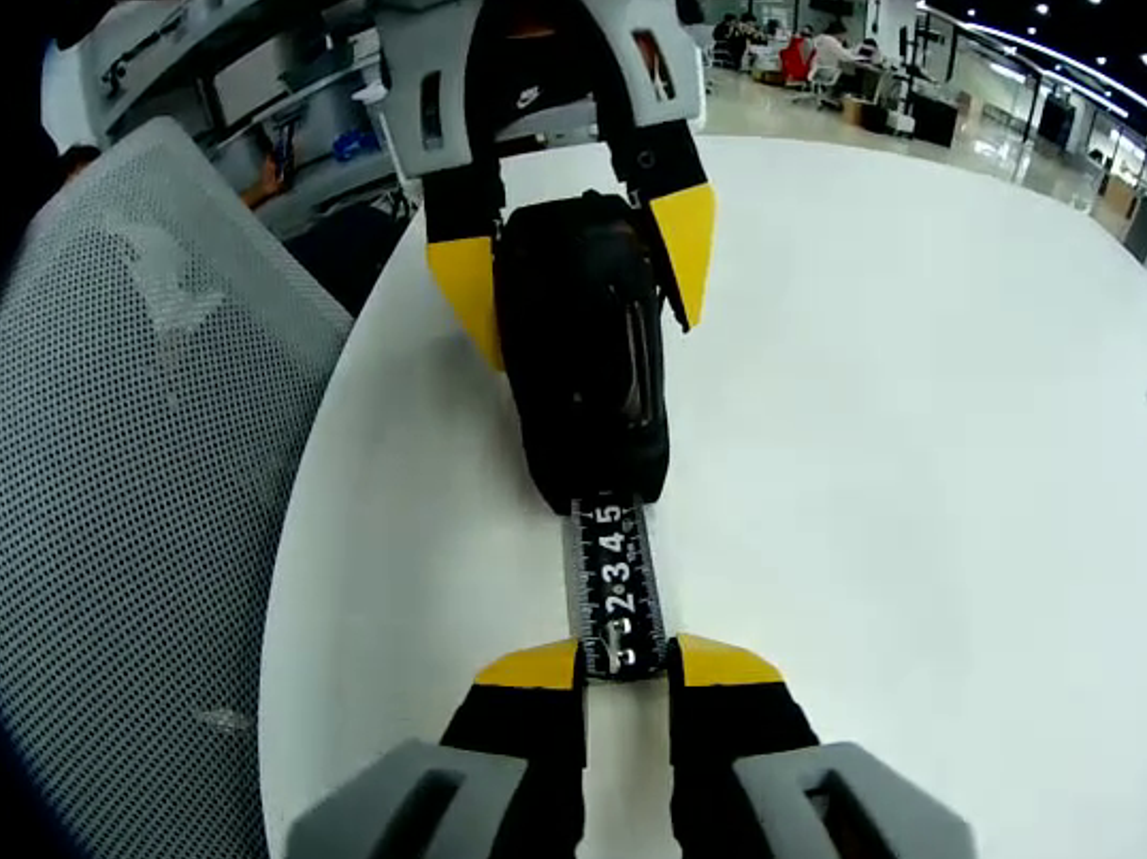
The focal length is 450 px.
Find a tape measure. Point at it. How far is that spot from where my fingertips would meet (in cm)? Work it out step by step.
Where the fingertips would meet: at (646, 636), depth ≈ 12.5 cm
Tape measure: at (621, 631), depth ≈ 11.5 cm
Ahead = object depth - fingertip depth = 11.5 - 12.5 = -1.0 cm
Right of the fingertips ≈ -0.7 cm
Down from the fingertips ≈ -0.7 cm
Distance = √(ahead² + right² + down²) = √((-1.0)² + (-0.7)² + (-0.7)²) = 1.4 cm
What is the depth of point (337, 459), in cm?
17.3
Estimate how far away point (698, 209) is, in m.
0.13
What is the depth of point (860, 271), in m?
0.25
